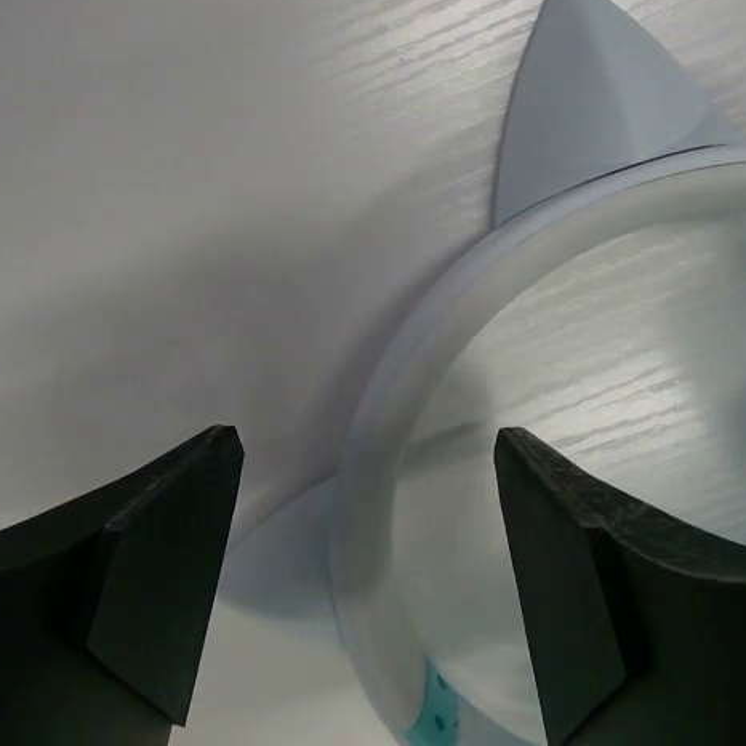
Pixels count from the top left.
To reach the pointed light-blue ear at pixel (x=602, y=104), the hand has to go right.
The along-axis distance from the fingertips to the pointed light-blue ear at pixel (x=602, y=104) works out to 4.7cm.
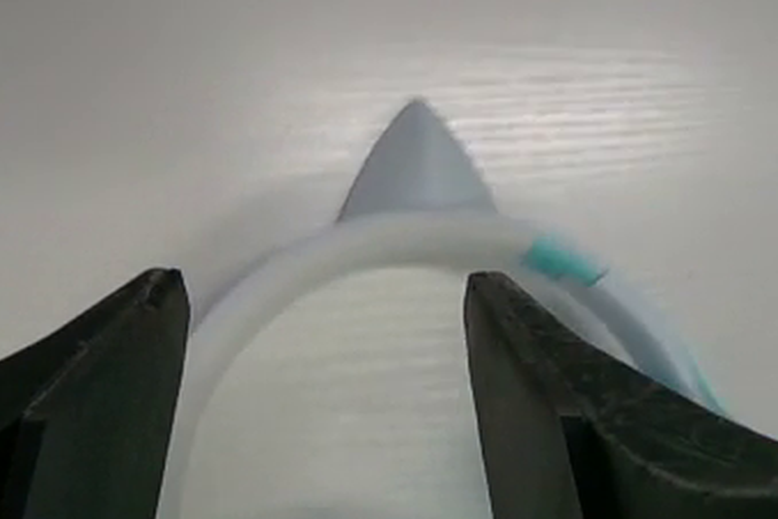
To reach the pointed light-blue ear, the hand has to go right.
The along-axis distance from the fingertips to the pointed light-blue ear works out to 11.2cm.
